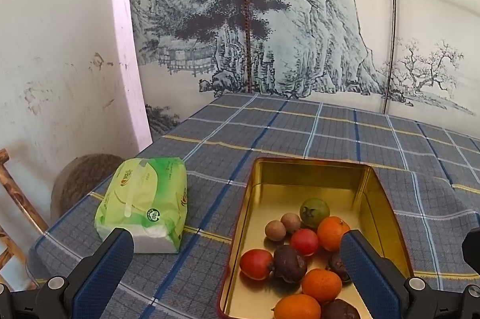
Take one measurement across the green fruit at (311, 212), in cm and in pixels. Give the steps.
Real span: about 3.9 cm
Opposite edges: (302, 224), (323, 200)
Span in the image = sqrt((323 - 302)^2 + (224 - 200)^2) = 32 px
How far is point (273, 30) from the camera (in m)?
0.726
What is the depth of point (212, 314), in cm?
19.9
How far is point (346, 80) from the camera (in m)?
0.738
